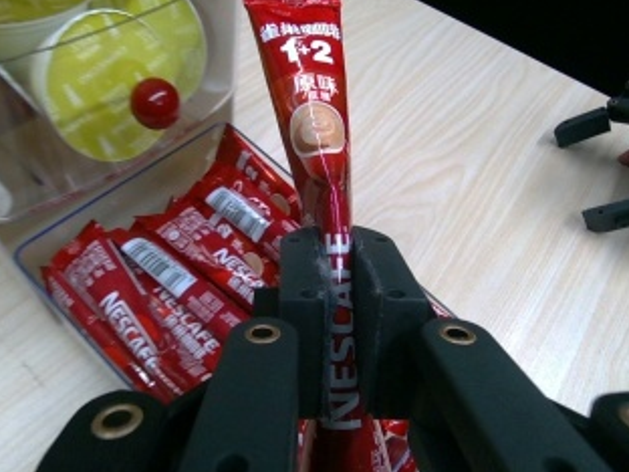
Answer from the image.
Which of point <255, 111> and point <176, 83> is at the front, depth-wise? point <176, 83>
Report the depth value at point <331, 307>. about 3.8 inches
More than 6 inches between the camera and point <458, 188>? yes
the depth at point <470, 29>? about 19.4 inches
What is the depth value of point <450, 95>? about 16.3 inches
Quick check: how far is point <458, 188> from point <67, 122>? about 11.0 inches
